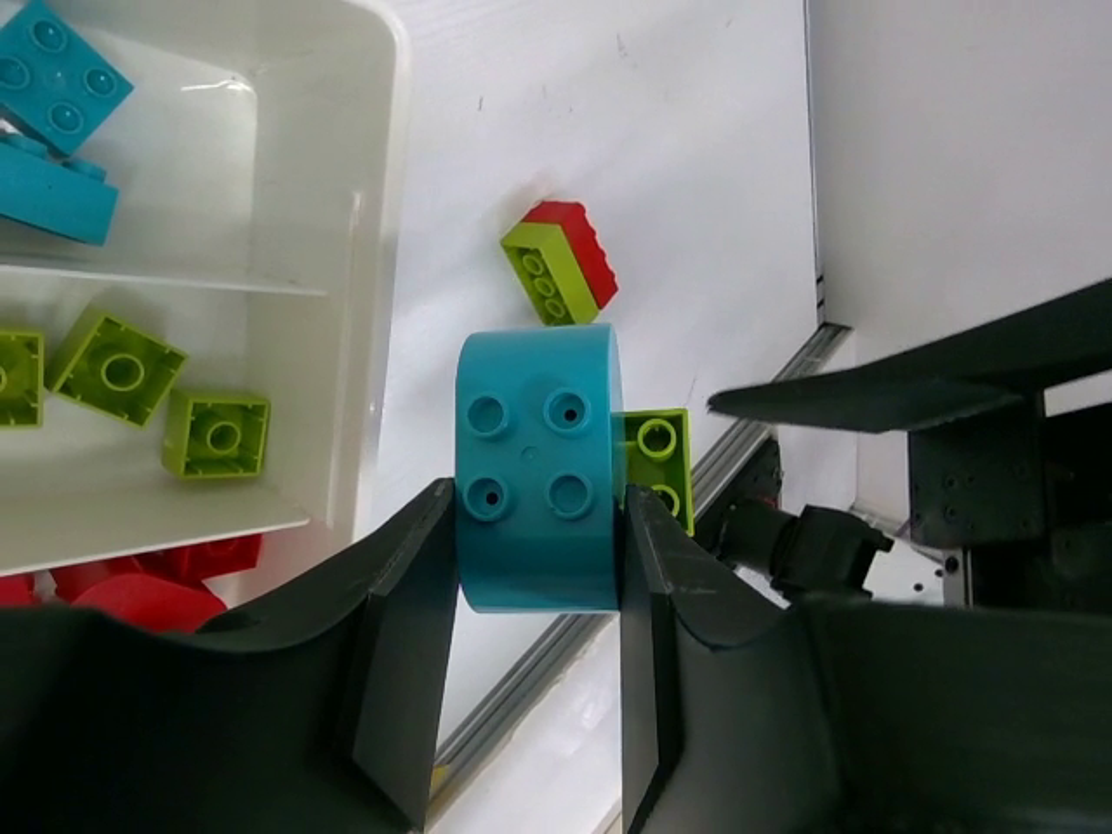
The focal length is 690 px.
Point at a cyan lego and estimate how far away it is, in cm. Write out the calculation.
Location: (539, 391)
Endpoints: (540, 329), (540, 608)
Span in pixels = 608 - 329 = 279 px
Real span ≈ 5.8 cm
Depth = focal length × real span / span in pixels = 690 × 5.8 / 279 = 14.3 cm
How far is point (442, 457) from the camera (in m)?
0.386
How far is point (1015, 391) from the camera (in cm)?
17.6
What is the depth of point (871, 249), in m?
0.699
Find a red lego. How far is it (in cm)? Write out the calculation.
Location: (569, 216)
Endpoints: (542, 202), (616, 285)
Span in pixels = √((616 - 542)² + (285 - 202)²) = 111 px
Real span ≈ 6.5 cm
Depth = focal length × real span / span in pixels = 690 × 6.5 / 111 = 40.4 cm
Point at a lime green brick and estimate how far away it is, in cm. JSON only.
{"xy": [539, 251], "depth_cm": 36.9}
